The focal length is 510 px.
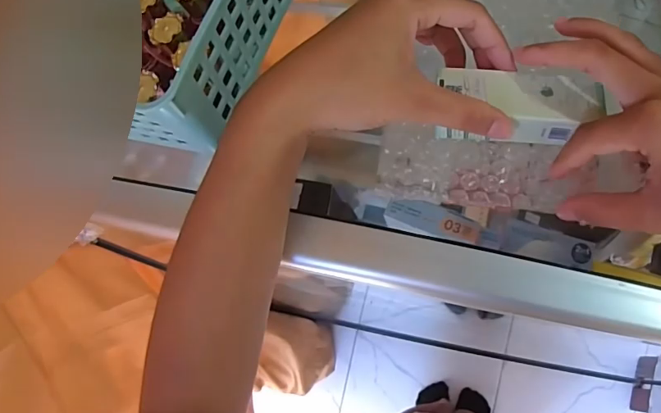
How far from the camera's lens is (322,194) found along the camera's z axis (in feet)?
1.275

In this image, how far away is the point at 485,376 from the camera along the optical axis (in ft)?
3.822

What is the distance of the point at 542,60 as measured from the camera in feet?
0.766

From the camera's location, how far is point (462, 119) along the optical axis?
23.7 cm

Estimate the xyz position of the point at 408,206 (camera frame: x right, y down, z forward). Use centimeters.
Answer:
(5.1, 0.0, 33.1)

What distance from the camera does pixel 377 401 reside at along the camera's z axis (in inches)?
46.72

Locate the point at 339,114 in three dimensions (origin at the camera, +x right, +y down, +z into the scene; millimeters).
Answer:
(4, -43, 235)

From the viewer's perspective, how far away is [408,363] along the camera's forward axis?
4.017 ft

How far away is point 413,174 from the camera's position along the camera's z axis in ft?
0.911

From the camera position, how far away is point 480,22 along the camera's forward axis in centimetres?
24.3

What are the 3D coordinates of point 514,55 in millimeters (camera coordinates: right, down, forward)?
(95, -84, 249)

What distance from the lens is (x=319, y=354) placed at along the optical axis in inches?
46.01
